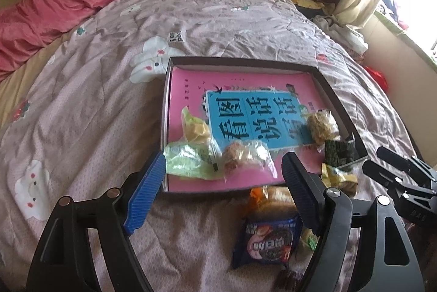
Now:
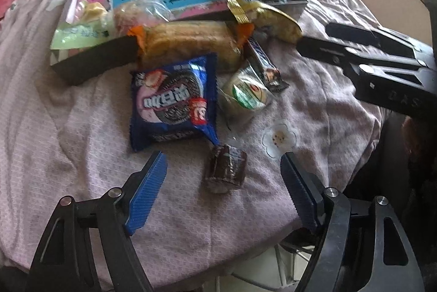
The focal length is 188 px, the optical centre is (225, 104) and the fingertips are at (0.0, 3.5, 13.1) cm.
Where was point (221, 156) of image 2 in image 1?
[290, 277]
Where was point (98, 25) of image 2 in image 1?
[204, 151]
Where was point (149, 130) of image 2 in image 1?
[250, 261]
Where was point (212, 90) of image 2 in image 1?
[296, 240]
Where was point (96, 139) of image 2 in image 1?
[209, 262]
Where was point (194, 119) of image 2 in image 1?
[283, 259]
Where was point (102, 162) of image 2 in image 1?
[210, 276]
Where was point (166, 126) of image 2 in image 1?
[264, 261]
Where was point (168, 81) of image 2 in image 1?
[272, 234]
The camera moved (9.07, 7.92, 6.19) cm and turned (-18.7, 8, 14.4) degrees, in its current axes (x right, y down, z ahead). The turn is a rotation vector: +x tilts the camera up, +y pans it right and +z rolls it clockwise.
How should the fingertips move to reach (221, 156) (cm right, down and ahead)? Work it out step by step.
Match in image 1: (290, 277)
Lens distortion: too large to triangulate
Depth by eye ≈ 12.8 cm
Right of the camera ≈ -0.2 cm
Down from the camera ≈ 3.7 cm
Offset = (right, down, depth) − fingertips = (-0.2, 3.7, 12.8) − (0.0, 3.5, 13.1) = (-0.2, 0.2, -0.3) cm
Between the fingers? yes
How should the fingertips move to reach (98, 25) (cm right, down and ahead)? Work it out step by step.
Match in image 1: (204, 151)
Lens distortion: too large to triangulate
Depth by eye ≈ 15.6 cm
Right of the camera ≈ -13.7 cm
Down from the camera ≈ -8.5 cm
Offset = (right, down, depth) − fingertips = (-13.7, -8.5, 15.6) − (0.0, 3.5, 13.1) = (-13.7, -12.0, 2.5) cm
Between the fingers? no
